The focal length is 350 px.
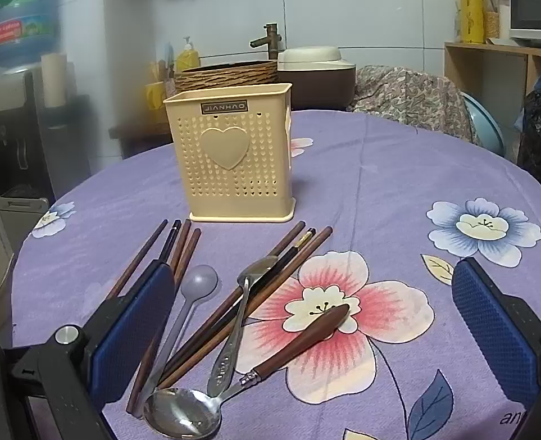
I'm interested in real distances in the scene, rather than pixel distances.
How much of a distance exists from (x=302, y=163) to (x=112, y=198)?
1.062ft

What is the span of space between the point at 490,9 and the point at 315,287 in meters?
1.296

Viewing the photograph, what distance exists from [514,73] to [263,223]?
1174 mm

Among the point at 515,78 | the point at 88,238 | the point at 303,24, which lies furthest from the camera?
the point at 303,24

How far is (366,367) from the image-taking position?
22.2 centimetres

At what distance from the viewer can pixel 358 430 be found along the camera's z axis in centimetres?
17.9

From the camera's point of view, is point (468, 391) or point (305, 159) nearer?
point (468, 391)

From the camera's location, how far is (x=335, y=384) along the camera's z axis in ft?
0.702

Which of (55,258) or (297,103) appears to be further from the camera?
(297,103)

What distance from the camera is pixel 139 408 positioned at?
0.203 m

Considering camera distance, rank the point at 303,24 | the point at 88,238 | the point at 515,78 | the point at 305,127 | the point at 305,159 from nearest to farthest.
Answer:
the point at 88,238
the point at 305,159
the point at 305,127
the point at 515,78
the point at 303,24

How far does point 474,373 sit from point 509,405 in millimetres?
38

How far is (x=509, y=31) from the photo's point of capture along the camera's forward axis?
82.5 centimetres

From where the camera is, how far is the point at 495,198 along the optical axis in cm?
39.0

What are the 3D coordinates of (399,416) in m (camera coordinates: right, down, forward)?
(0.074, 0.127, 0.181)

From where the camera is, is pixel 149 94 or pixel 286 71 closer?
pixel 286 71

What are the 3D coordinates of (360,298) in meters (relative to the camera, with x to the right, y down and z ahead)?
(0.075, 0.069, 0.286)

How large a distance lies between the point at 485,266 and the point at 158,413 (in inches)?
12.03

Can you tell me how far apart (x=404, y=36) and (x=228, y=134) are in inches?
48.50

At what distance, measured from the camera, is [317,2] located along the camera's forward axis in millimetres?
1191

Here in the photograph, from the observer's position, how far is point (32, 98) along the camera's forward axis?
2.741 feet

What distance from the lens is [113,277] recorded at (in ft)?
1.112

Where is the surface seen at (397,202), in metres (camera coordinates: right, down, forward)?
(0.161, -0.020, 0.421)
